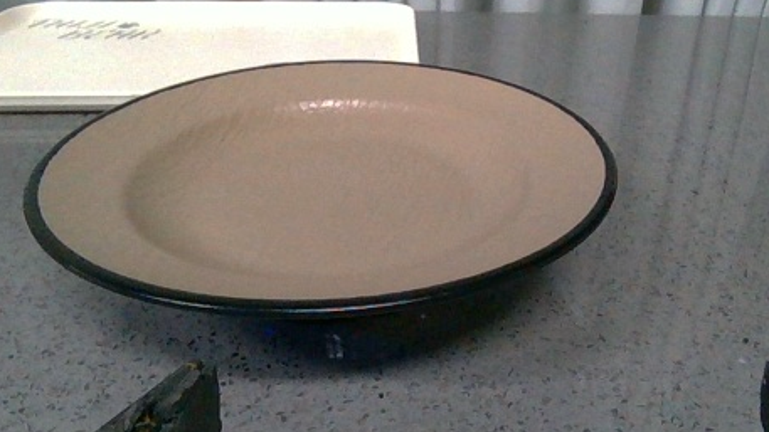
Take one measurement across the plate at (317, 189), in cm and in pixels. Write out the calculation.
Real size ≈ 20.5 cm
Edges: (27, 189), (615, 189)
Size in pixels = 615 − 27 = 588 px
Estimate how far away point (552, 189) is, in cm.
25.5
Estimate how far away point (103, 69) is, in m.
0.507
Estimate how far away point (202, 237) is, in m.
0.256
